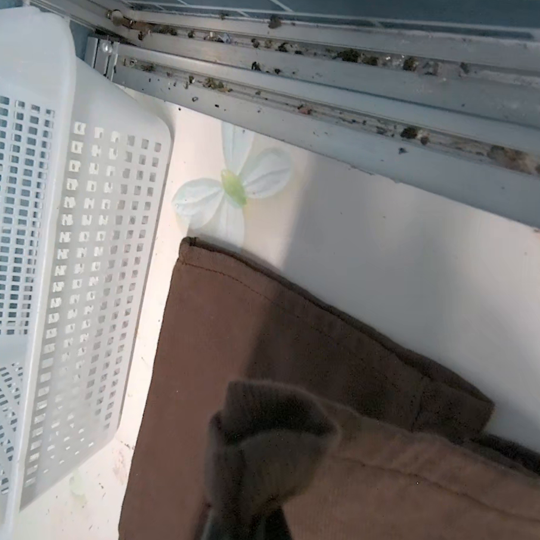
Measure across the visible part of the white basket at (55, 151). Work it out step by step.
Physical size ≈ 31.3 cm
Edge pixels: (32, 500), (64, 21)
Size in pixels = √((64 - 32)² + (500 - 21)²) = 480 px
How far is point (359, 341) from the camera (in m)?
0.21
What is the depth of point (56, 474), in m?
0.33
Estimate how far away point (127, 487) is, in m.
0.36
